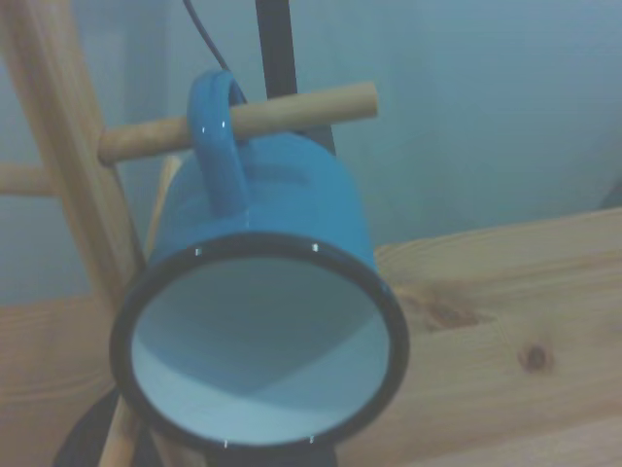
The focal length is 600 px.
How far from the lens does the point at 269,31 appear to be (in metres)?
0.495

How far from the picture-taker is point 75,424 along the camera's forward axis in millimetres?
352

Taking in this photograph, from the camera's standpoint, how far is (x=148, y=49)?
65.6 cm

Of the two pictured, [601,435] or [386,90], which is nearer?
[601,435]

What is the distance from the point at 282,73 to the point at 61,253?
1.511ft

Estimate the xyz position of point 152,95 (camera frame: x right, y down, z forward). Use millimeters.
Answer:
(-181, -163, 693)

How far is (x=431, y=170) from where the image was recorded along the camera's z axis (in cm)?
84.3

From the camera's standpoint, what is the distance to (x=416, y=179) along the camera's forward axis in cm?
84.9

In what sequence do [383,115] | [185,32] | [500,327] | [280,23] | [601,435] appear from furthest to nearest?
1. [383,115]
2. [185,32]
3. [280,23]
4. [500,327]
5. [601,435]

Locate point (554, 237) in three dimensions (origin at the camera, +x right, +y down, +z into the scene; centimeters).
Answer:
(18.4, 0.1, 45.3)

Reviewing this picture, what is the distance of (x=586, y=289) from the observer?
418 millimetres

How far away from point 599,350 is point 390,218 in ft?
1.723

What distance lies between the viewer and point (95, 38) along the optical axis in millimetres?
639

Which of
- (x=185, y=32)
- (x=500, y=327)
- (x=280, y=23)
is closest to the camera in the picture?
(x=500, y=327)

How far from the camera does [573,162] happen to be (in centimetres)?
87.8

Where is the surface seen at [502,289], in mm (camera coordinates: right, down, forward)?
(135, 37, 419)

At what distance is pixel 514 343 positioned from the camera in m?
0.386

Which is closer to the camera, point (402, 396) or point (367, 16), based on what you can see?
point (402, 396)

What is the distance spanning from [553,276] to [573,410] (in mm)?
106

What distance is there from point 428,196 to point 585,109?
236 millimetres

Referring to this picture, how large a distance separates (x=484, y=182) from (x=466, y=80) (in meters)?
0.182

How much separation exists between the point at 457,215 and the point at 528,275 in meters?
0.494

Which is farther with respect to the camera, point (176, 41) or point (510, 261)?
point (176, 41)
